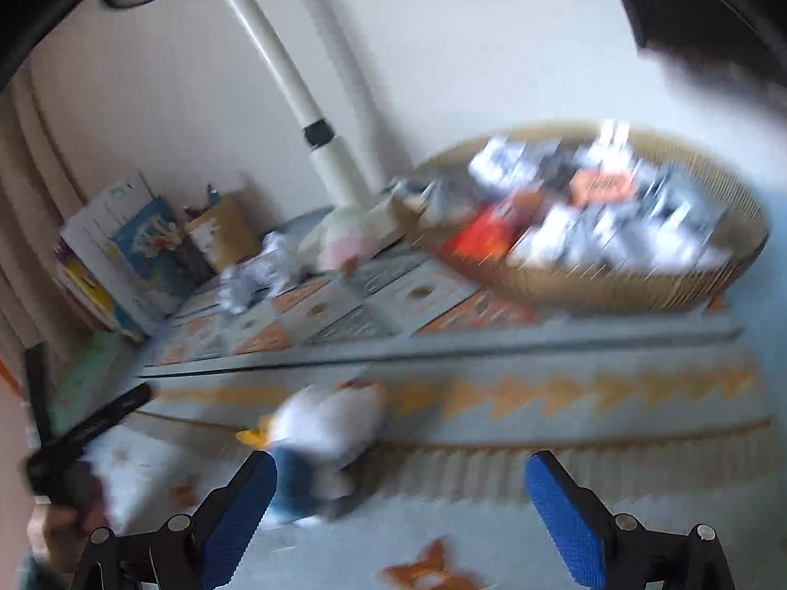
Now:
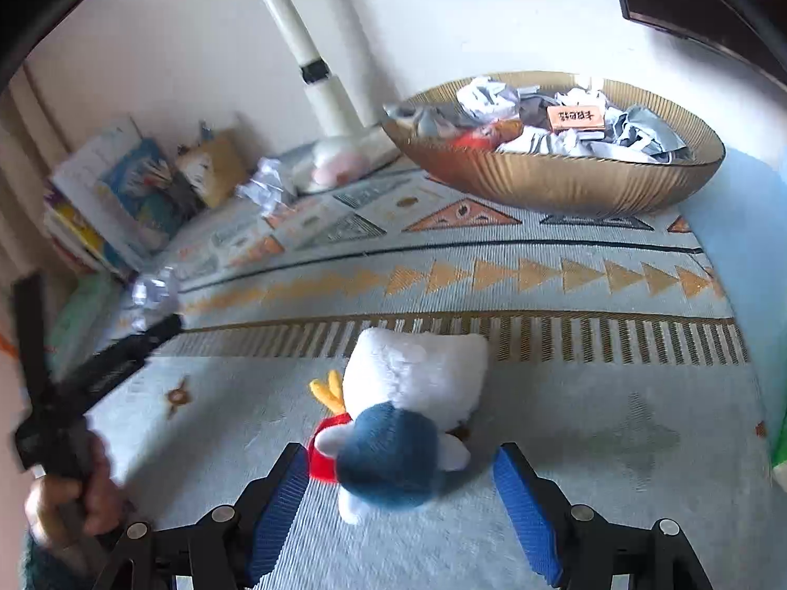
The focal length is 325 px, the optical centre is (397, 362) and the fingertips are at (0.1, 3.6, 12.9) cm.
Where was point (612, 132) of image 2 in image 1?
[645, 205]
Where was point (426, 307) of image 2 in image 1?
[443, 438]
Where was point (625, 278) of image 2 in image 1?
[663, 386]
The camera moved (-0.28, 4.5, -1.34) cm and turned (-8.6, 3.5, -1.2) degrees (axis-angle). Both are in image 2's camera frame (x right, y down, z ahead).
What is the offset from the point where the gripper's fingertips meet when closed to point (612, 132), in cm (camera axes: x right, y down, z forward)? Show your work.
Match in image 1: (645, 205)
Lens distortion: too large to triangulate
Depth ≈ 14.5 cm
Right of the camera ≈ 15.1 cm
Down from the camera ≈ -16.2 cm
From the fingertips = (right, down, depth) - fingertips = (15.1, -16.2, 14.5) - (0.1, 3.6, 12.9) = (15.0, -19.8, 1.6) cm
Between the fingers? no
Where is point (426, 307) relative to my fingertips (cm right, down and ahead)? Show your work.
Match in image 1: (443, 438)
Lens distortion: small
Corrected for the turn = (443, 438) rotated by (8.6, -3.5, 1.2) degrees = (421, 388)
Disparity in y = 388 - 307 = 81 px
Pixels from centre = 388 - 362 = 26 px
Depth = (focal length * move down - pixels from centre * move ahead) / disparity = (325 * 4.5 - 26 * (-1.34)) / 81 = (1462.5 - (-34.84)) / 81 = 1497.34 / 81 = 18.5 cm
Right of the camera = (x - centre x) * depth / focal length = (426 - 397) * 18.5 / 325 = 1.7 cm
Down from the camera = (y - centre y) * depth / focal length = (307 - 362) * 18.5 / 325 = -3.1 cm
From the fingertips = (right, down, depth) - fingertips = (1.7, -3.1, 18.5) - (0.1, 3.6, 12.9) = (1.6, -6.7, 5.6) cm
Between the fingers? no
